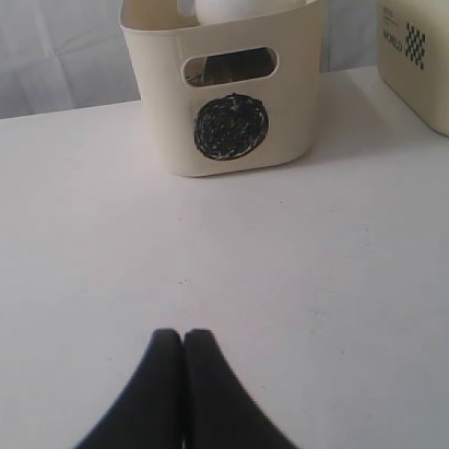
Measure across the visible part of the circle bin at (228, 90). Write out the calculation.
Physical span ≈ 15.9 cm
Edge pixels: (138, 81), (318, 81)
Apparent span = 318 − 138 = 180 px
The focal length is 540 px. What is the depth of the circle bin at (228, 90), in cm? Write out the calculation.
Depth = focal length × physical span ÷ apparent span = 540 × 15.9 ÷ 180 = 47.7 cm
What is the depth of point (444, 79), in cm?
47.0
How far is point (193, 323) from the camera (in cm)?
35.8
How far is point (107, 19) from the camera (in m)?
0.72
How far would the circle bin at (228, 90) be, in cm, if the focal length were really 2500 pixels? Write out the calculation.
Depth = focal length × physical span ÷ apparent span = 2500 × 15.9 ÷ 180 = 220.8 cm
